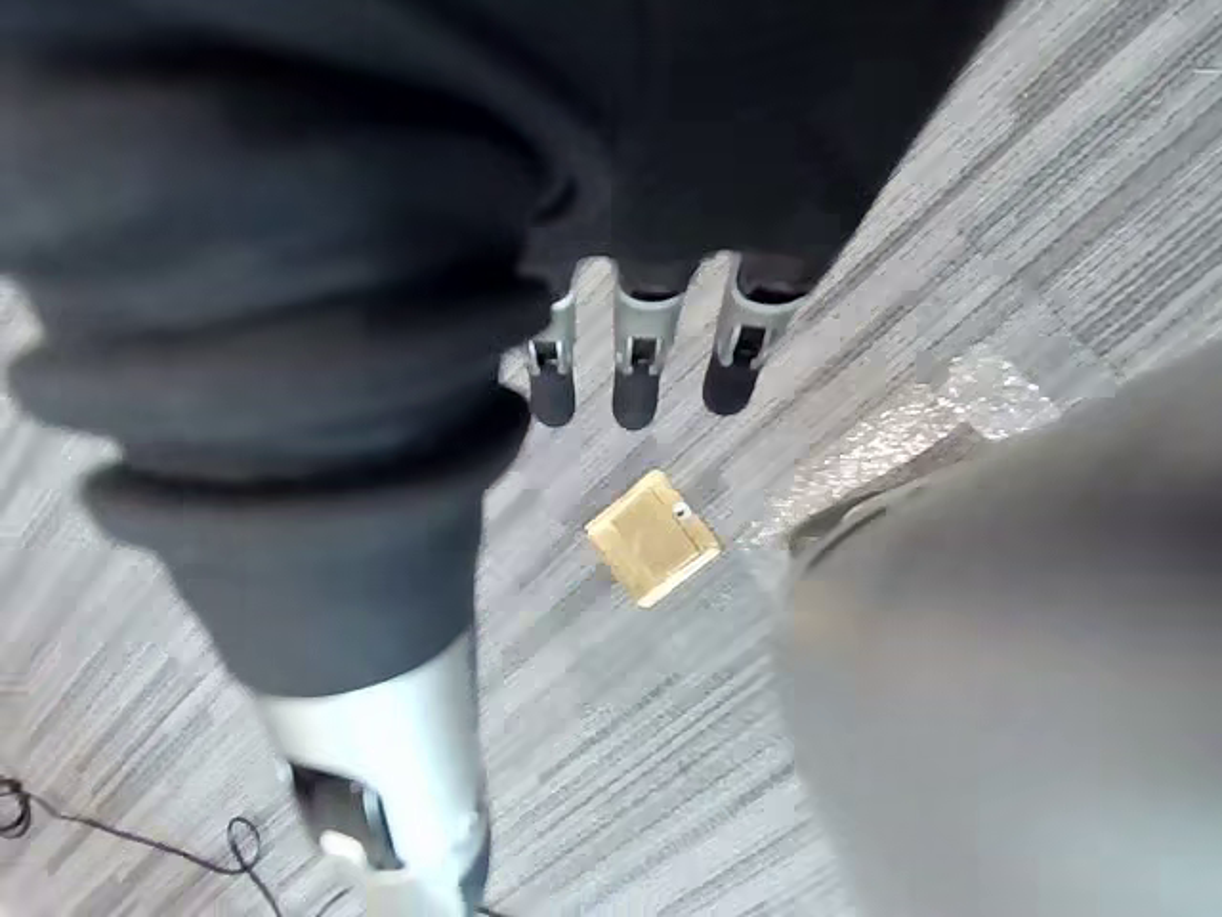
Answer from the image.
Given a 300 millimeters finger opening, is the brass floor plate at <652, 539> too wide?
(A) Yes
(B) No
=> (B)
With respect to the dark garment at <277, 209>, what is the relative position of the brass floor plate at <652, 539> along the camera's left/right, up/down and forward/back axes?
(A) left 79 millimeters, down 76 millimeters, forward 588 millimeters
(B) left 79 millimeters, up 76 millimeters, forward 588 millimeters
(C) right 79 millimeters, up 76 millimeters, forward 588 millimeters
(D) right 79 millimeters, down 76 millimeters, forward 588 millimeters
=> (D)
